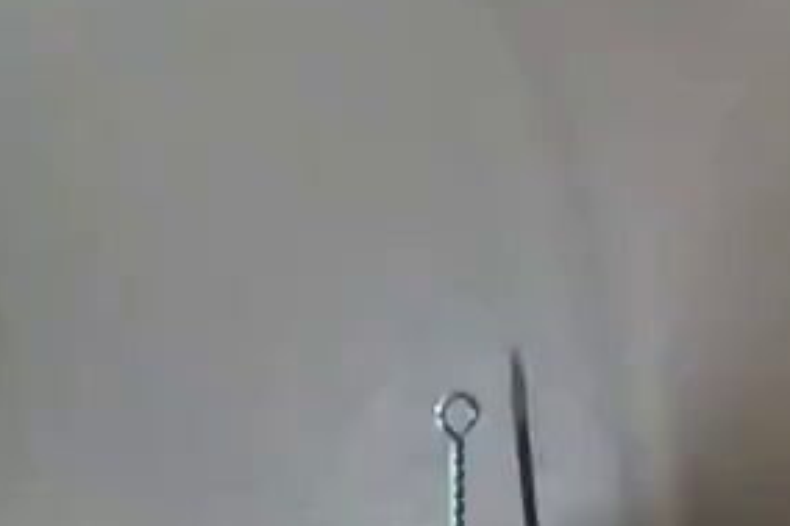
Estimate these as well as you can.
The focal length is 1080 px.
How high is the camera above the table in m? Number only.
0.133

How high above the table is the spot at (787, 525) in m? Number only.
0.000

